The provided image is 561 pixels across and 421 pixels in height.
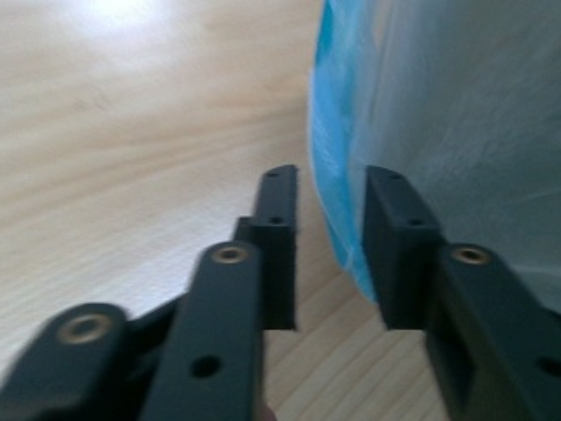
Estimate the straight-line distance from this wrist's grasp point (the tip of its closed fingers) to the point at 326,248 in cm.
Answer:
6.8

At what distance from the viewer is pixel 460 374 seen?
0.067m

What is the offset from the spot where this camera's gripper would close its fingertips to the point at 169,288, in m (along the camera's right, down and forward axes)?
(-0.056, 0.035, 0.046)

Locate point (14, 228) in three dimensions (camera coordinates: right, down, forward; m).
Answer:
(-0.103, 0.007, 0.155)

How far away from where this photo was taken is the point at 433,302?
0.254 ft

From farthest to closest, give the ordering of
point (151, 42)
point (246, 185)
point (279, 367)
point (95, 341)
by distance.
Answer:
point (151, 42) → point (246, 185) → point (279, 367) → point (95, 341)

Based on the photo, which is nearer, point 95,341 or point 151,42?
point 95,341

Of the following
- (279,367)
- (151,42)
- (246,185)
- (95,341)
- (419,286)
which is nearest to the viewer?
(95,341)

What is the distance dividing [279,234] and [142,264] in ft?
0.306

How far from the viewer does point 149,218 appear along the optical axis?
165mm

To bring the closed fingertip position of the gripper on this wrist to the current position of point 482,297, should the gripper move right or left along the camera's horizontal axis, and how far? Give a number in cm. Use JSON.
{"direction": "right", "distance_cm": 2.1}

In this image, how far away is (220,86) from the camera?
8.04 inches

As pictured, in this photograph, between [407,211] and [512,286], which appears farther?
[407,211]

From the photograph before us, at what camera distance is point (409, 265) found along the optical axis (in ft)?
0.268

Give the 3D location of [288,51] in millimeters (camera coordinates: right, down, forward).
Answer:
(5, -94, 226)

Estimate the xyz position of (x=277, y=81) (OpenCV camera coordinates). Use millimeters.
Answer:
(-1, -72, 213)

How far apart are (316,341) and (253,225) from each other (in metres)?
0.087

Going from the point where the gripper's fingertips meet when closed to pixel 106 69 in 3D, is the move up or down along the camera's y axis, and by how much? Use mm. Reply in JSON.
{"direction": "up", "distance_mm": 67}

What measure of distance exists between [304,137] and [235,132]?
35 mm

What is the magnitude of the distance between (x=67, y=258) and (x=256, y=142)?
9.6 centimetres

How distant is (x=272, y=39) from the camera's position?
228 mm

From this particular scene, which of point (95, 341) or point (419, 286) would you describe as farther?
point (419, 286)

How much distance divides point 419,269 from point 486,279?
0.69 inches

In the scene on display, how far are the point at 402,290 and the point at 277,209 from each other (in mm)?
34

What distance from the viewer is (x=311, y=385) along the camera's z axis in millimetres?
144

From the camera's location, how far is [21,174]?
0.165 metres

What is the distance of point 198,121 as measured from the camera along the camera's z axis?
19.2cm
